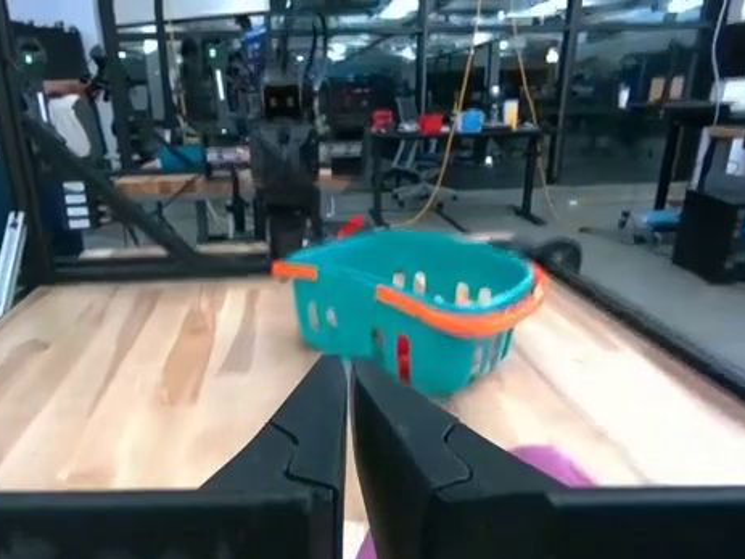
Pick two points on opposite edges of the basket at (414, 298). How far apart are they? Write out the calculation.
Actual size ≈ 22.4 cm
Edge pixels: (298, 252), (511, 341)
Size in pixels = √((511 − 298)² + (341 − 252)²) = 231 px
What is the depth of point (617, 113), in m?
4.647
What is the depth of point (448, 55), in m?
4.510
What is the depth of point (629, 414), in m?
0.421
